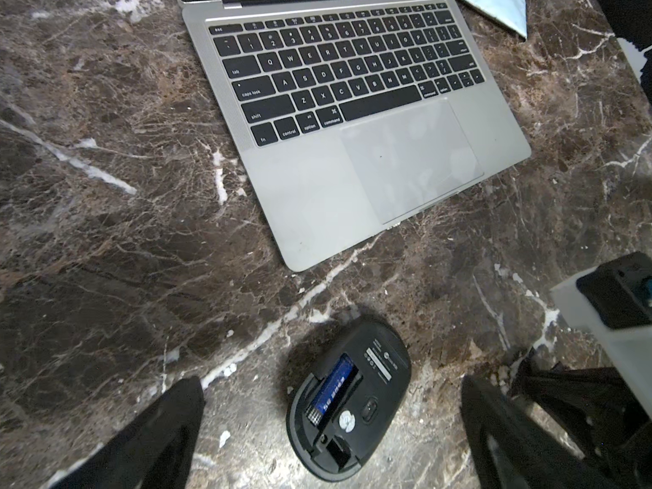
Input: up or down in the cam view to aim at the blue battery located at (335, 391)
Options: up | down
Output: down
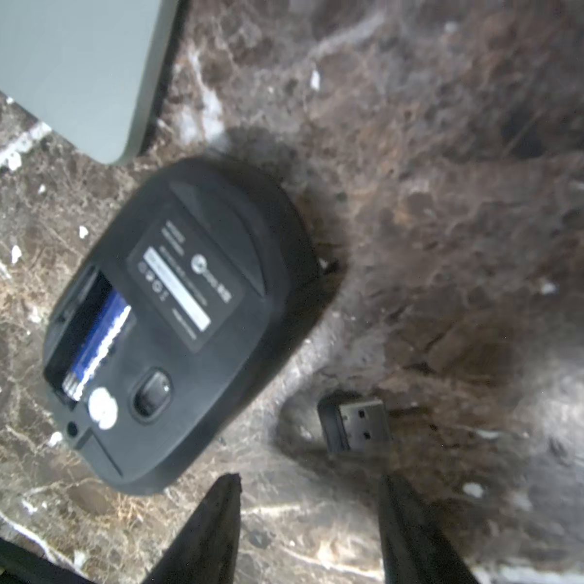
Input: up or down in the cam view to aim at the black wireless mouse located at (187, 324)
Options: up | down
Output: up
